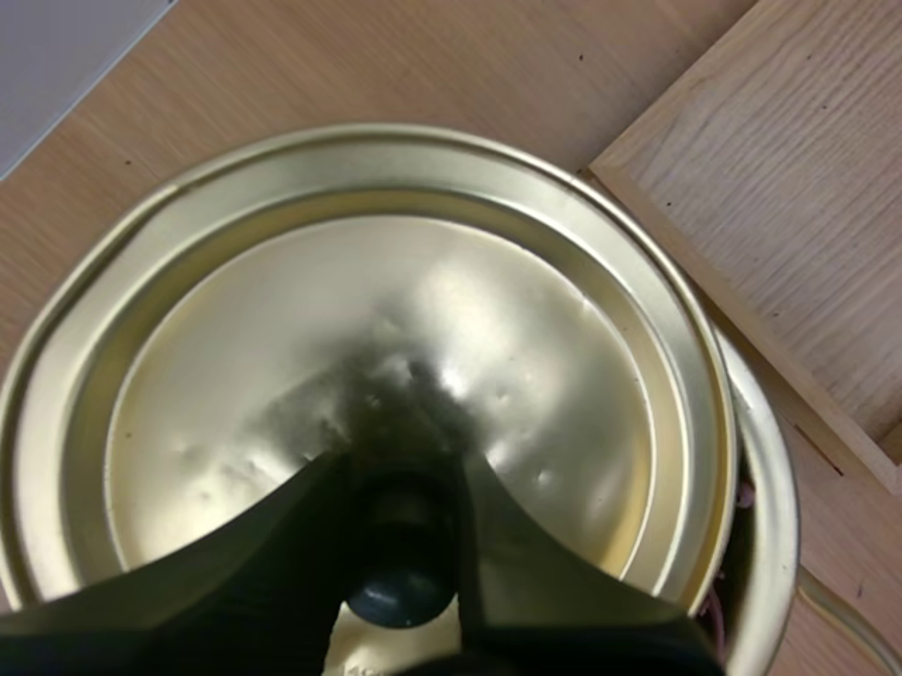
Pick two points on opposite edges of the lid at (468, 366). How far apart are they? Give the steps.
Physical size ≈ 16.3 cm
Opposite edges: (15, 364), (722, 368)
Apparent size = sqrt((722 - 15)^2 + (368 - 364)^2) = 707 px
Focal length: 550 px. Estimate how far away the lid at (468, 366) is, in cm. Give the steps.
Distance = focal length * physical size / apparent size = 550 * 16.3 / 707 = 12.7 cm
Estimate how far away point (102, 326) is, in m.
0.124
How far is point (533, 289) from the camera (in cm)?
13.4
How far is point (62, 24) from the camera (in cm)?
19.9
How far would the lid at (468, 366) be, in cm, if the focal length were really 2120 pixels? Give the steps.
Distance = focal length * physical size / apparent size = 2120 * 16.3 / 707 = 48.9 cm
